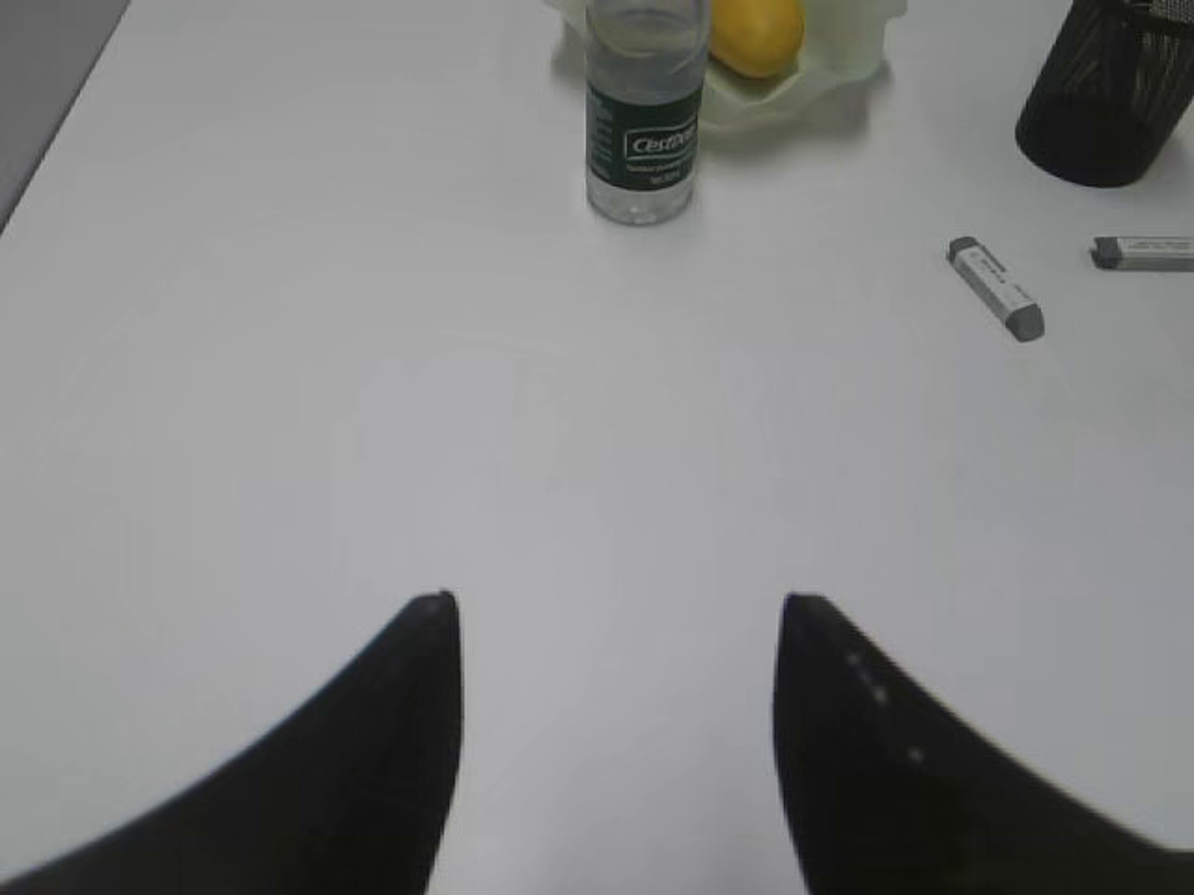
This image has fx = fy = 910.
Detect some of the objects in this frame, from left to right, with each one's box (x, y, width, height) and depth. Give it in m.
1. white bowl: [545, 0, 362, 132], 0.560 m
2. clear plastic bottle: [586, 0, 125, 224], 0.423 m
3. black mesh cup: [1017, 0, 177, 186], 0.478 m

